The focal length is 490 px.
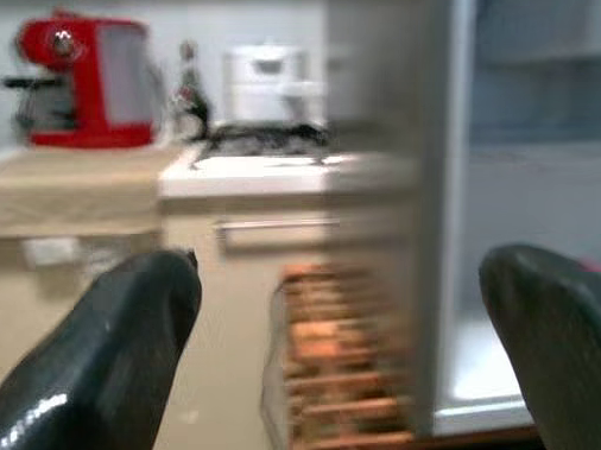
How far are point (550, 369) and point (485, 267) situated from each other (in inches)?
1.08

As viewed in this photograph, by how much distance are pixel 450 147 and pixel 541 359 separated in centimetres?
28.3

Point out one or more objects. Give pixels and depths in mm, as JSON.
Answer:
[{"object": "red coffee machine", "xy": [82, 77], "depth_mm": 984}]

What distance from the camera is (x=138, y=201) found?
0.758 metres

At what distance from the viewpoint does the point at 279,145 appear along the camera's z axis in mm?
934

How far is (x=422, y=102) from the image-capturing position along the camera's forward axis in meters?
0.355

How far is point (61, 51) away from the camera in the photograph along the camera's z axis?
965 mm

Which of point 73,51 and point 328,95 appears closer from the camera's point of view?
point 328,95

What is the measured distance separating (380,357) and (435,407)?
0.103 m

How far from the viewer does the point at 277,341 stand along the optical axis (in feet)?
2.897

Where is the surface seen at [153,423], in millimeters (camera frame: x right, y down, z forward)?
(-24, 32, 79)

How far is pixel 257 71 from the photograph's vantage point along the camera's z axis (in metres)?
1.003

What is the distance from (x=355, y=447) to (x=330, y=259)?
390 millimetres

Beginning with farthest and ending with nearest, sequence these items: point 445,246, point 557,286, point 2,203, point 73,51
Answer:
point 73,51
point 2,203
point 445,246
point 557,286

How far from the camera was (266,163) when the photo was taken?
83.6cm

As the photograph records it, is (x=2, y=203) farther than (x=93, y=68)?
No

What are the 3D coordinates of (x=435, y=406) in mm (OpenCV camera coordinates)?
(115, 155, 414)

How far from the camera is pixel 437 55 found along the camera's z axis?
0.335m
